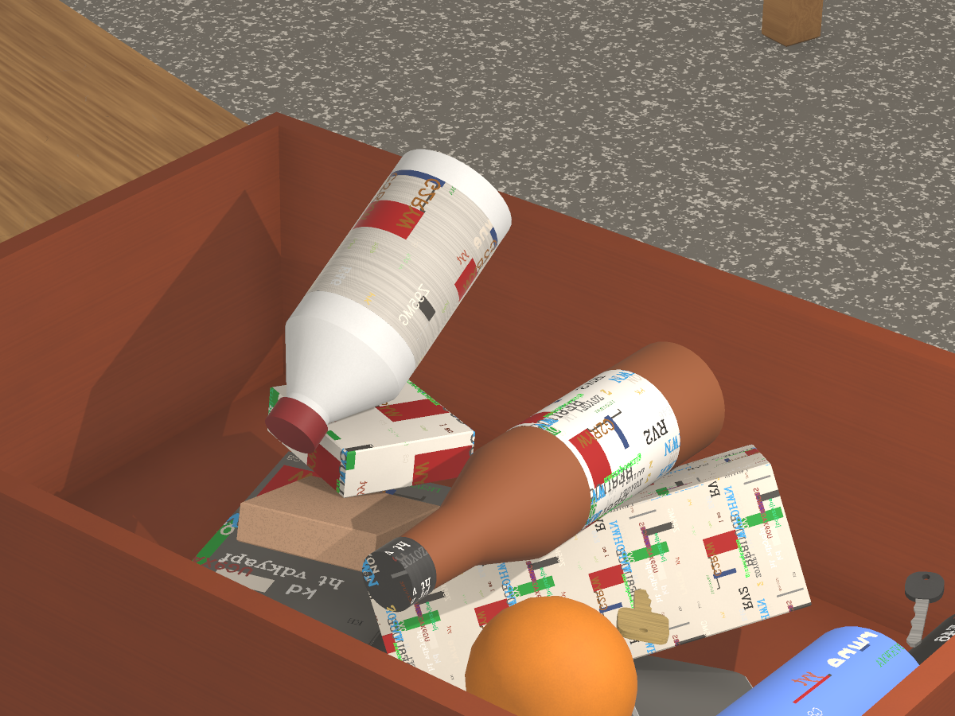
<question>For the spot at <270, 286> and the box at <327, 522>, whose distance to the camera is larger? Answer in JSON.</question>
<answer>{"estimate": "spot at <270, 286>"}</answer>
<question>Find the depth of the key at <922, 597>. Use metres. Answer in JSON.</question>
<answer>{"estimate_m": 1.46}</answer>
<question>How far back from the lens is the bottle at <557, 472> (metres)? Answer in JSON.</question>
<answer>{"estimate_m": 1.38}</answer>
